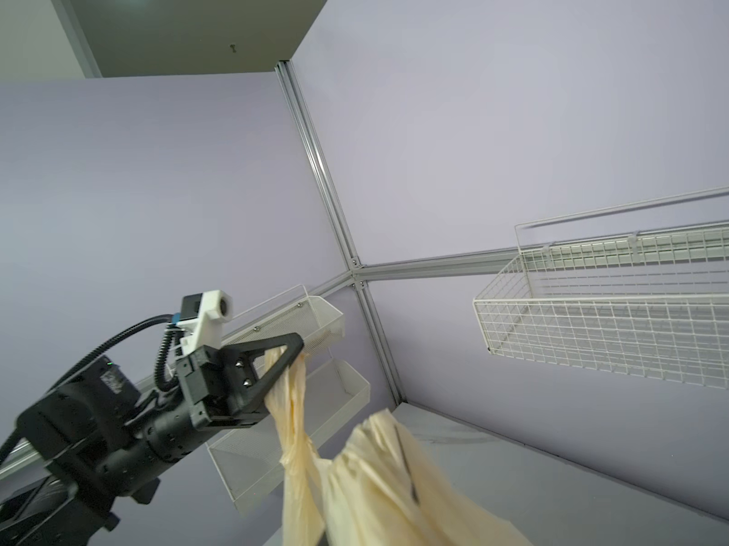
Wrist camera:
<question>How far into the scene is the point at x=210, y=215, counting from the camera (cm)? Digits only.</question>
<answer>68.7</answer>
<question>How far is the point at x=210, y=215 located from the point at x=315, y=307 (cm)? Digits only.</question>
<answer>30.5</answer>
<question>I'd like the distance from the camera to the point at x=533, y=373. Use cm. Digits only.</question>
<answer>58.2</answer>
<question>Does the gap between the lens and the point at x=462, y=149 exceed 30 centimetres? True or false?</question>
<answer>True</answer>
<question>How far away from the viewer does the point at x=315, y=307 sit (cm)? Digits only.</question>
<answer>75.9</answer>
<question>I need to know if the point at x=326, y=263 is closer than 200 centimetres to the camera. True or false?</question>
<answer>True</answer>
